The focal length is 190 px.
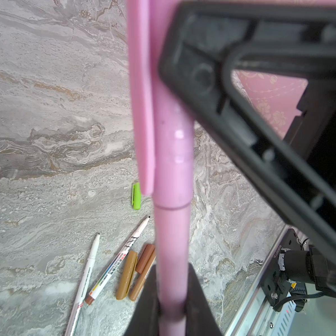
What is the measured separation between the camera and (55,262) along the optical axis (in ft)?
0.794

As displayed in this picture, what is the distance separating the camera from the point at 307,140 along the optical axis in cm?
6.8

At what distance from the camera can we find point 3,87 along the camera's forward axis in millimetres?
267

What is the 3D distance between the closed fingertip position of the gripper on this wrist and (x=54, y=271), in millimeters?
214

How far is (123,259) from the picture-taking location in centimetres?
28.2

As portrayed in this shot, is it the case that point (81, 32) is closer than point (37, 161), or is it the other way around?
point (37, 161)

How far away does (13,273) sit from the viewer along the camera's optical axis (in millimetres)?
221

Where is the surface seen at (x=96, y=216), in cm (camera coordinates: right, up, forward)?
(-10.4, -6.5, 28.1)

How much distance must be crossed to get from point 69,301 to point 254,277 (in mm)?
356

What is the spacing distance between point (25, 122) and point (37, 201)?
106 millimetres

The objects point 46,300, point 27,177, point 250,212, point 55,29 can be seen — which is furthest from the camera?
point 250,212

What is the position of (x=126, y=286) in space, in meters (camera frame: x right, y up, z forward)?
(-0.056, -0.153, 0.265)

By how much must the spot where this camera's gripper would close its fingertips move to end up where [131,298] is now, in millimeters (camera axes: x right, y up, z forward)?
(-53, -121, 174)

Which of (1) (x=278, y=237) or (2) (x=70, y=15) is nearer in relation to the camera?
(2) (x=70, y=15)

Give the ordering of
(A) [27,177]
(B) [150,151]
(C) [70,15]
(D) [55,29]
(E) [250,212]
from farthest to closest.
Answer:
(E) [250,212] → (C) [70,15] → (D) [55,29] → (A) [27,177] → (B) [150,151]

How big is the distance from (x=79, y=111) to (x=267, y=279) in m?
0.490

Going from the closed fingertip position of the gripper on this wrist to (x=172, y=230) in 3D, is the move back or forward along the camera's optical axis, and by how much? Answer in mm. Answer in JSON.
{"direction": "back", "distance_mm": 36}

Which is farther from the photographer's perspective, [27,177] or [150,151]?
[27,177]

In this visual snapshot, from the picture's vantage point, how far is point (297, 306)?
445 mm

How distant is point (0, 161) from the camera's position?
0.797 feet

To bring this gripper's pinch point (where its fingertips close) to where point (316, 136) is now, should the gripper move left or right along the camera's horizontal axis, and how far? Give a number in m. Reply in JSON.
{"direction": "right", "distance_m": 0.050}

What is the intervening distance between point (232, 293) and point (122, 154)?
322 mm

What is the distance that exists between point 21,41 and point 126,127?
0.196 m

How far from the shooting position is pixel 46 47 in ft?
1.030

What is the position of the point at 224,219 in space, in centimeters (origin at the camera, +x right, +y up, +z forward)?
(12.4, -10.5, 40.8)

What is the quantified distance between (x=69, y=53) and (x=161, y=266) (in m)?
0.383

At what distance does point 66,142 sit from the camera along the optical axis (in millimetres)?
288
